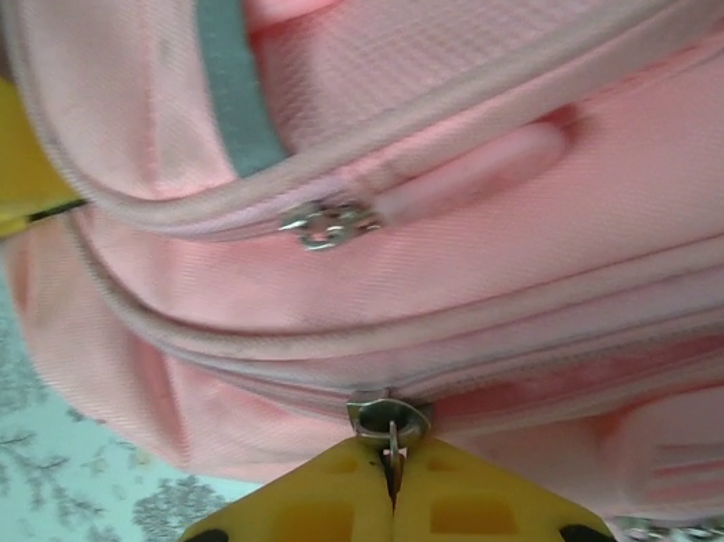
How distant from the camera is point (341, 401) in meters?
0.09

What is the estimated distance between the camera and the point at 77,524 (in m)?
0.27

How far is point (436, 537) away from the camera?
0.201ft

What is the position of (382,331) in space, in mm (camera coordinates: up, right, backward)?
(-10, 3, -85)

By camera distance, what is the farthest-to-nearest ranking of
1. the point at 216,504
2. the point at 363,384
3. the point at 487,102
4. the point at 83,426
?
the point at 83,426 → the point at 216,504 → the point at 363,384 → the point at 487,102

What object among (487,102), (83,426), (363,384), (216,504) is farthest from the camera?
(83,426)

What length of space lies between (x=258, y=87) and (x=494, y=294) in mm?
49

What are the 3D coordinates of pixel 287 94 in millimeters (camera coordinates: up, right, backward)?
(27, -12, -83)

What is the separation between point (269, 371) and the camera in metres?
0.09

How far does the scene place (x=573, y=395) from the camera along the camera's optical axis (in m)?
0.09

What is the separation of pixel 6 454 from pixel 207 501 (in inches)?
5.04

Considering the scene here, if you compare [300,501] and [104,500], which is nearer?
[300,501]

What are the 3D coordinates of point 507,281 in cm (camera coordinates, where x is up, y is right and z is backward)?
(-0.2, 2.2, -8.1)

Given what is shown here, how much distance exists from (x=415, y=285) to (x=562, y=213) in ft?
0.08

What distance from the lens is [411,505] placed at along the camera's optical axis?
68 mm

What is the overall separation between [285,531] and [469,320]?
0.04 meters

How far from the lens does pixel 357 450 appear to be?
8.6 cm

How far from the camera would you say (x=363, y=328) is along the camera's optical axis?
0.09m

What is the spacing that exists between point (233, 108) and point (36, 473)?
275 millimetres

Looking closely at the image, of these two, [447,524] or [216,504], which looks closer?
[447,524]

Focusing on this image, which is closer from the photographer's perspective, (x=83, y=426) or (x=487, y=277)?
(x=487, y=277)

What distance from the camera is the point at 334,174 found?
0.08 meters
